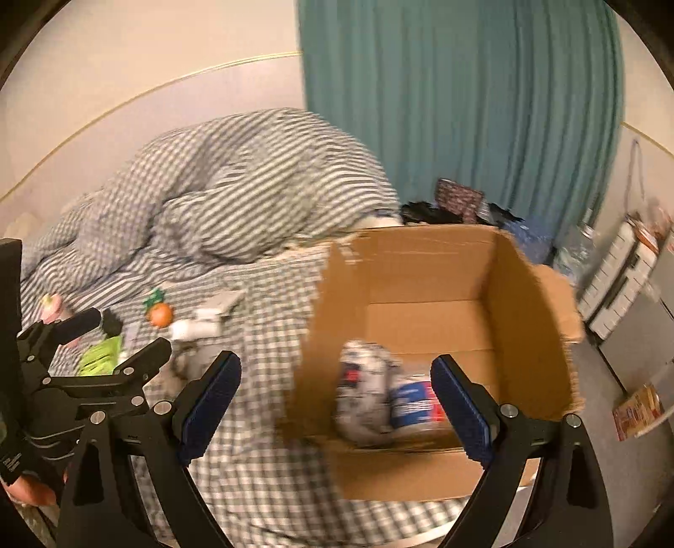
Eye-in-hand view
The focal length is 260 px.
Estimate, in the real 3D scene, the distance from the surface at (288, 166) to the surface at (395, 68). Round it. Around 124 cm
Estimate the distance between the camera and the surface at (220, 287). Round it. Around 54 cm
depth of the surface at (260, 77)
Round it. Around 94 cm
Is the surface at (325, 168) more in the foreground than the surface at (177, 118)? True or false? True
